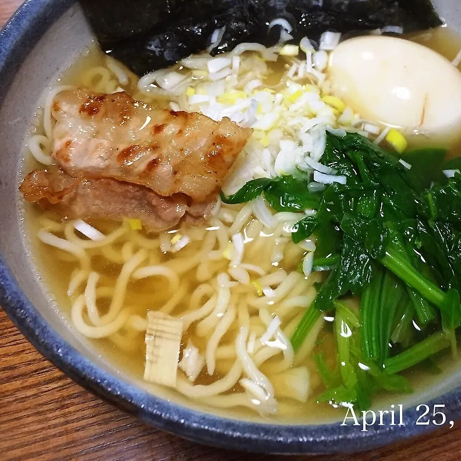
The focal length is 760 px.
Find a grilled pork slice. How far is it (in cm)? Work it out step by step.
Location: (143, 144)
Edges: (54, 126), (234, 159)
Size in pixels = √((234 - 54)² + (159 - 126)²) = 183 px
Real size ≈ 6.2 cm
Distance = focal length × real size / size in pixels = 760 × 6.2 / 183 = 25.7 cm
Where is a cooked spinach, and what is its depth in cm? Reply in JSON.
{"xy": [404, 252], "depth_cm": 24.7}
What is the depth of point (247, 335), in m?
0.253
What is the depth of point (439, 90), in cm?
29.1
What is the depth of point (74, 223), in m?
0.267
